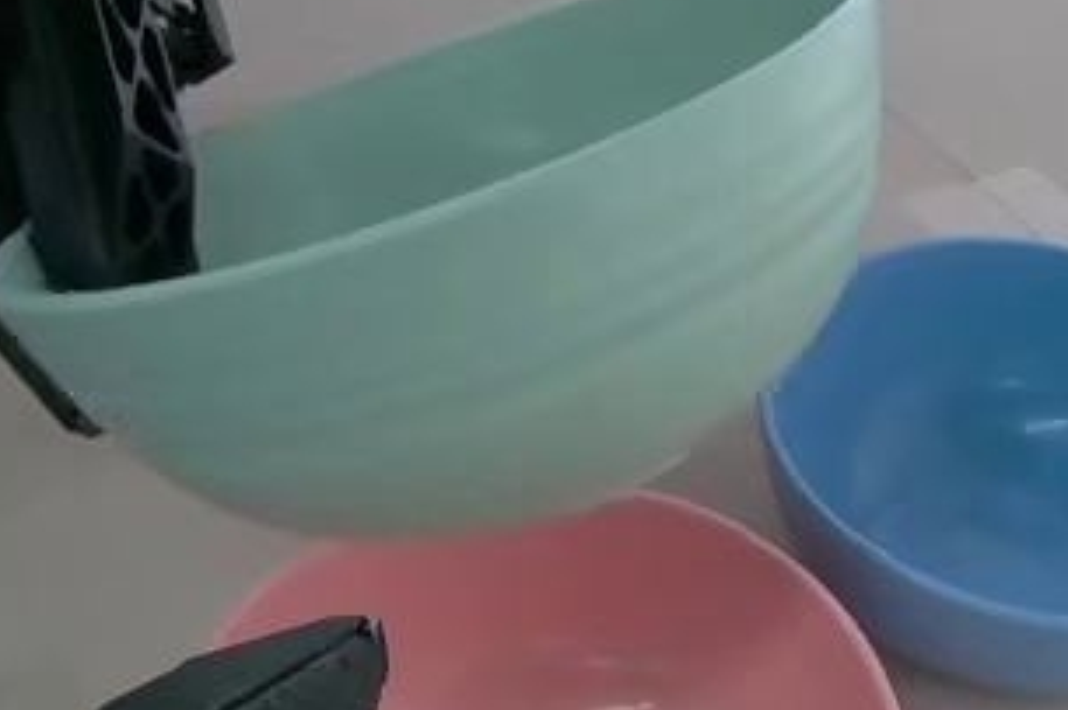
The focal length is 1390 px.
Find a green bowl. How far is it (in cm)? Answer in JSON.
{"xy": [509, 260], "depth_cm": 16.3}
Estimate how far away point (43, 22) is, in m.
0.203
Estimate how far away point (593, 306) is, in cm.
17.1
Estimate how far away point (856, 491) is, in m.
0.348
